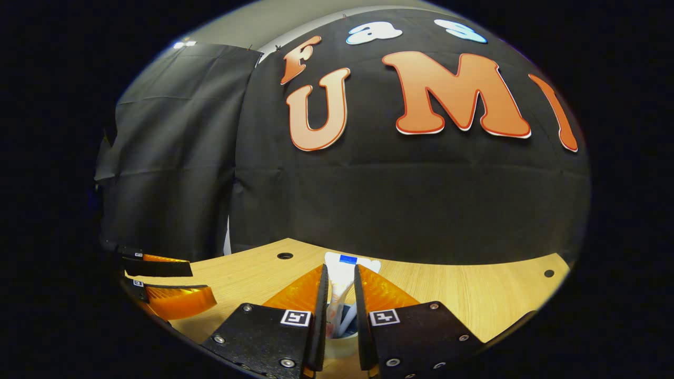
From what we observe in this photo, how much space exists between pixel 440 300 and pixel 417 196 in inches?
10.49

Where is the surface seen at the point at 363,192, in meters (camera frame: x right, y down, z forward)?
(0.044, -0.036, 0.459)

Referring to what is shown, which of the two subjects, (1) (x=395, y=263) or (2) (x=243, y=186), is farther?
(2) (x=243, y=186)

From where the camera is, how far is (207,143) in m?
0.572

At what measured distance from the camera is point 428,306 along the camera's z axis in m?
0.068

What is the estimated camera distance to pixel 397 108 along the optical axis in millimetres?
340

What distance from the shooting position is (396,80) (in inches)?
12.30

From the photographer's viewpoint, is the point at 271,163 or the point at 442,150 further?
the point at 271,163

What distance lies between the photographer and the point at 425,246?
15.81 inches

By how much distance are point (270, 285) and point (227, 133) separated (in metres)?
0.779

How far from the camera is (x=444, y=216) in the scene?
35.6 cm

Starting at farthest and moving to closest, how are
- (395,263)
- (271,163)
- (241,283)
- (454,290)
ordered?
(271,163) > (395,263) > (241,283) > (454,290)

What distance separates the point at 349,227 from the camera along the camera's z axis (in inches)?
20.29

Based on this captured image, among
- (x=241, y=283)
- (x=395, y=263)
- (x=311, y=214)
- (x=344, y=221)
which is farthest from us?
(x=311, y=214)

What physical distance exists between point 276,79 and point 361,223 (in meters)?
0.838

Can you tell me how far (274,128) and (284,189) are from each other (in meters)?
0.297

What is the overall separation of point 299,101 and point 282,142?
19.4 cm

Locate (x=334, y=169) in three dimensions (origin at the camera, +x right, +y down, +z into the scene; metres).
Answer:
(-0.032, -0.112, 0.493)

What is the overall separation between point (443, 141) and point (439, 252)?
0.299 m

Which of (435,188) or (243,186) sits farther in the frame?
(243,186)

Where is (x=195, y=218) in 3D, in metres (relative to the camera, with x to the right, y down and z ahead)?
(-0.670, 0.068, 0.572)

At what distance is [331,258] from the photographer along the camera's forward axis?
180 mm

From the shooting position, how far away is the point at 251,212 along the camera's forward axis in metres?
0.714
